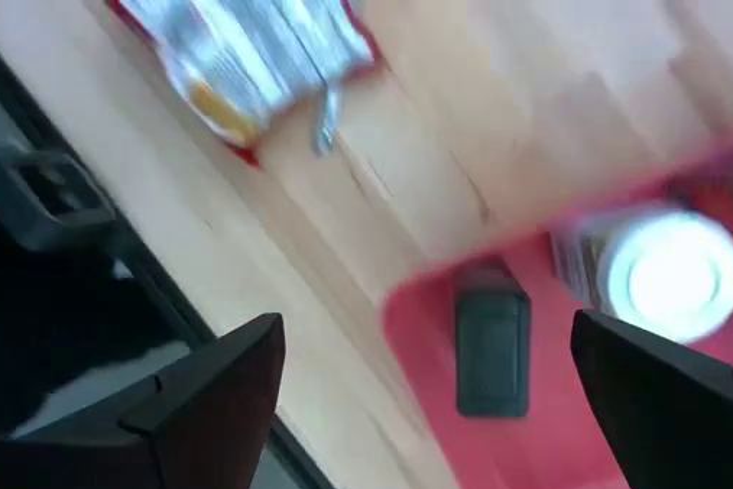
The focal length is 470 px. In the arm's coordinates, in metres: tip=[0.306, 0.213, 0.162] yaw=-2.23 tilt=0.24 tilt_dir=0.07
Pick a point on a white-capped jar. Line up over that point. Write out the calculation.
White-capped jar: at (646, 258)
Going straight down, the gripper lands at: (461, 236)
Error right in the picture ≈ 0.067 m
Error up in the picture ≈ 0.009 m (measured in the arm's xy plane; from this camera angle, the point appears below the landing spot)
Picture right, in the arm's axes = (cos(yaw), sin(yaw)) = (cos(-2.23), sin(-2.23)) = (-0.612, -0.790)
Picture up, in the arm's axes = (-sin(yaw), cos(yaw)) = (0.790, -0.612)
Move = error right × picture right + error up × picture up = 0.067 × (-0.612, -0.790) + 0.009 × (0.790, -0.612) = (-0.034, -0.058) m
New position = tip + move = (0.306, 0.213) + (-0.034, -0.058) = (0.272, 0.155) m
Length of the move = √((-0.034)² + (-0.058)²) = 0.067 m
Lined up to begin with (within 0.02 m)? 0.067 ≥ 0.02, so no
